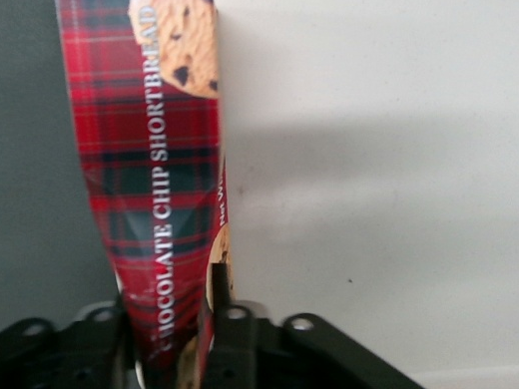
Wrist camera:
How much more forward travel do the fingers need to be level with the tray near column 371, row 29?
About 2.9cm.
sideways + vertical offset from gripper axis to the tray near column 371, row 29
Right: 8.8cm, then up: 10.6cm.
